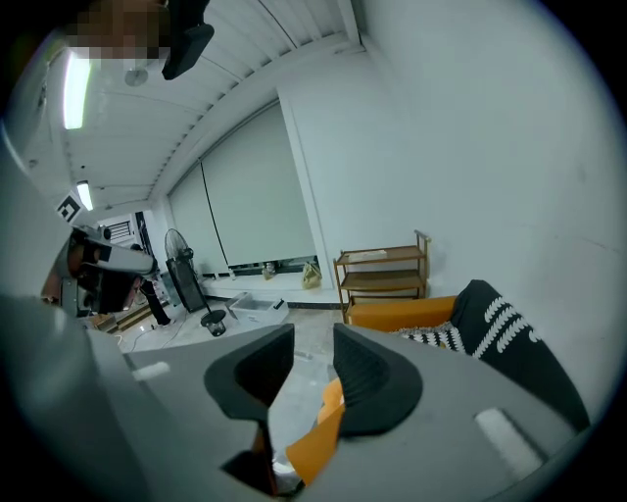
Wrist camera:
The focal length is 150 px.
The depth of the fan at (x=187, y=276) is 2.16 meters.
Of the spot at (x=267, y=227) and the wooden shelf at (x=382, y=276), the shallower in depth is the wooden shelf at (x=382, y=276).
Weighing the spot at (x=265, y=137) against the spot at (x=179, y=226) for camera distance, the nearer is the spot at (x=265, y=137).
